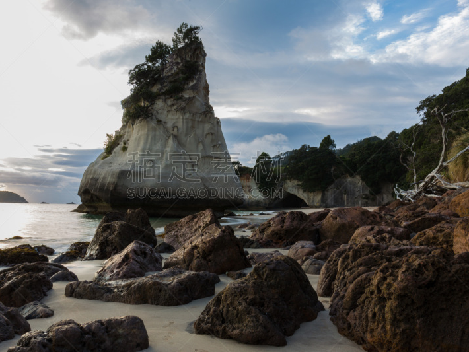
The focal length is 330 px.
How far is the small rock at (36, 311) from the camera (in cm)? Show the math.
Opposite edges: (20, 313), (52, 310)
Actual span: about 33.5 cm
Apparent span = sqrt((52 - 20)^2 + (313 - 310)^2) = 32 px
Distance from the camera = focal length * actual span / apparent span = 330 * 33.5 / 32 = 345.5 cm
